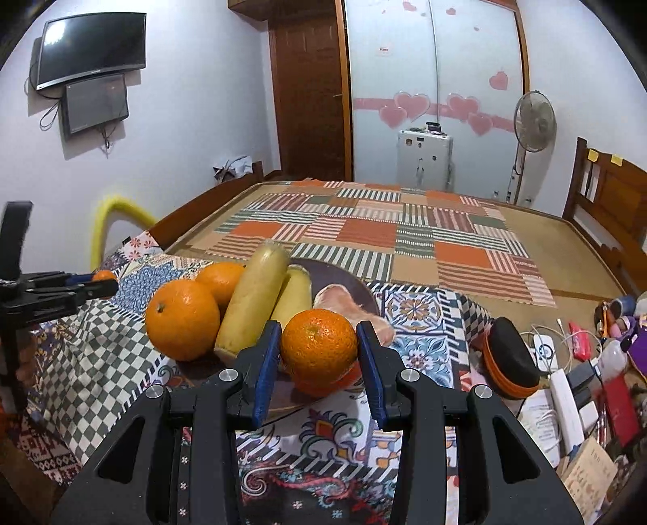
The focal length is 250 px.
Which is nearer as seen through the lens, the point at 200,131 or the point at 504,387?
the point at 504,387

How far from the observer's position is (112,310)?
0.895ft

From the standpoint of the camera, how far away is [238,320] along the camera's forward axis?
18.0cm

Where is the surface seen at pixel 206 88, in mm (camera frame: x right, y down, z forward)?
(-867, -1414, 1451)

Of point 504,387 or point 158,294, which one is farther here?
point 504,387

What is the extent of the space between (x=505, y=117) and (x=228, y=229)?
212.5cm

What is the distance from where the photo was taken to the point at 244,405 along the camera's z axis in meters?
0.067

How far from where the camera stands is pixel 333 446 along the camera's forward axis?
0.143m

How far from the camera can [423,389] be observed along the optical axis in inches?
2.62

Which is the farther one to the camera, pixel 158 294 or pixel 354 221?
pixel 354 221

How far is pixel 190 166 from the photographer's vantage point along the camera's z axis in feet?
5.087

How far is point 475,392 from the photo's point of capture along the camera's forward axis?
6.0 centimetres

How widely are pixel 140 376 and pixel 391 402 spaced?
9.57 inches

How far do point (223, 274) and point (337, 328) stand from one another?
0.155 m

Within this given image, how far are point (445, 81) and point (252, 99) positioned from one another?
1.839 m

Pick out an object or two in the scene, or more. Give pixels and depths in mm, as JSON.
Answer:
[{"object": "dark plate", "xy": [352, 283], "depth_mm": 258}, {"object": "striped quilt", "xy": [384, 234], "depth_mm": 778}]

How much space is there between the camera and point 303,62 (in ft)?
6.506

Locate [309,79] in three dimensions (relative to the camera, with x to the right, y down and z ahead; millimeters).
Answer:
(-75, -1987, 2091)
